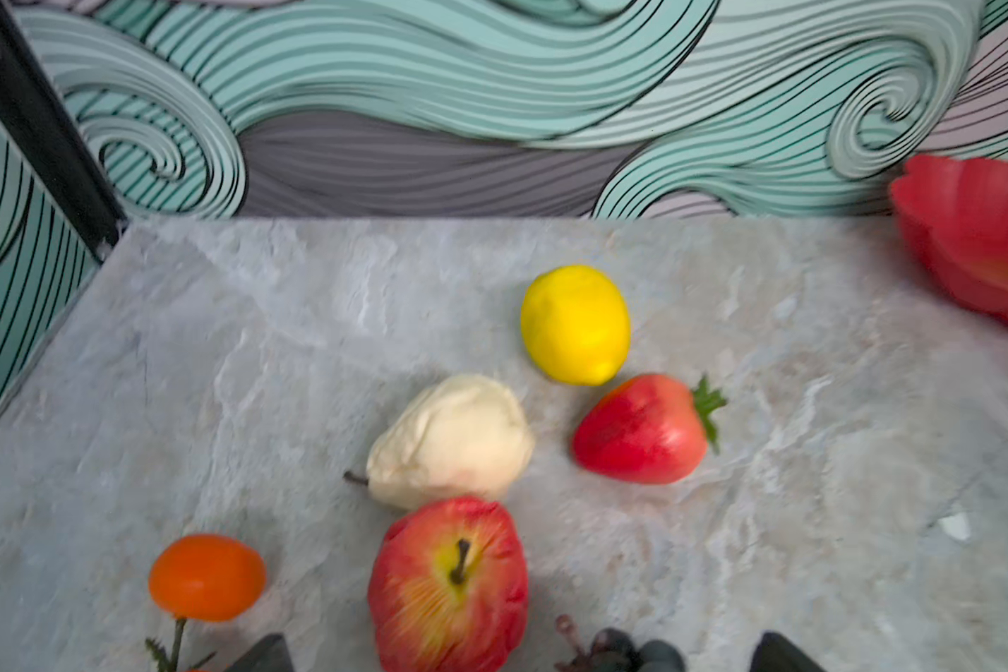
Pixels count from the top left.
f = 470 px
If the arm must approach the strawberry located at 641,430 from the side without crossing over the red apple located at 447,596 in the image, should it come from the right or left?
right
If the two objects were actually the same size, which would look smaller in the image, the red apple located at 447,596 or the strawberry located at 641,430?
the strawberry
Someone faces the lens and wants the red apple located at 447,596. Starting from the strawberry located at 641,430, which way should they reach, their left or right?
right
